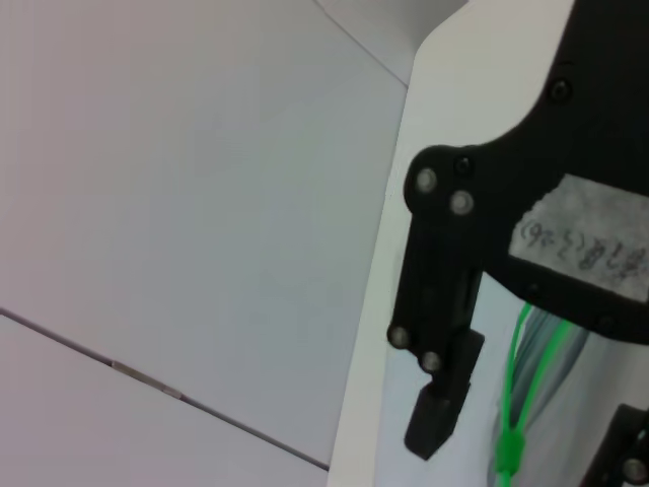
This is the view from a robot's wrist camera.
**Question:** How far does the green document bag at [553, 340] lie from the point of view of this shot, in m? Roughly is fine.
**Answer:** 0.32 m

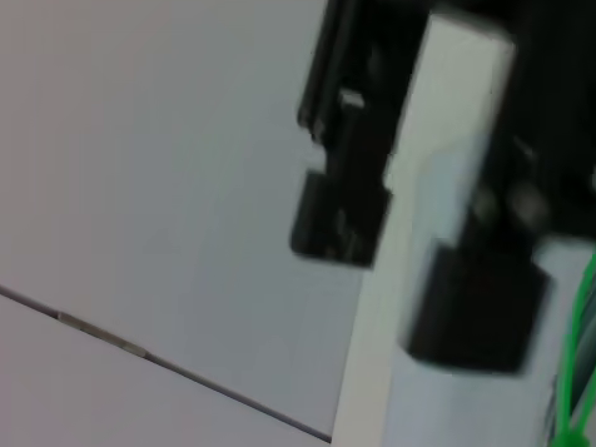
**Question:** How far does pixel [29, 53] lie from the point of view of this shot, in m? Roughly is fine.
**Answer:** 0.39 m

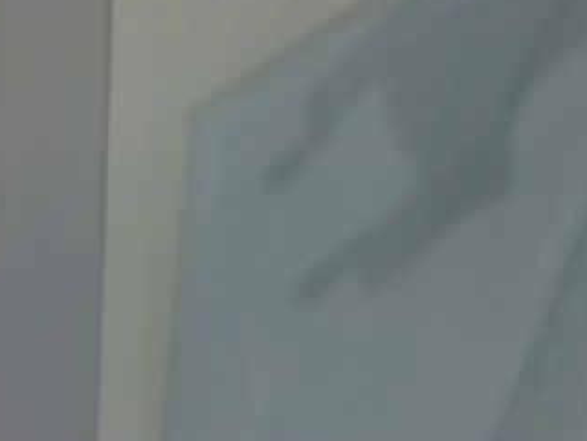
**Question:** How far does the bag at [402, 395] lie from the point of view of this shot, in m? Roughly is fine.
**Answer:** 0.32 m

